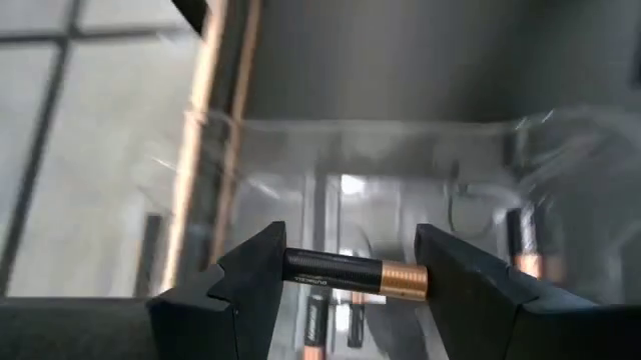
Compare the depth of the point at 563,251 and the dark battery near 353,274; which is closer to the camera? dark battery near 353,274
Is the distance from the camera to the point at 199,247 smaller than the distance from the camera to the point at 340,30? Yes.
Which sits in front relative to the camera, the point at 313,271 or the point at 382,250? point at 313,271
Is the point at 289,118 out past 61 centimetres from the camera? No.
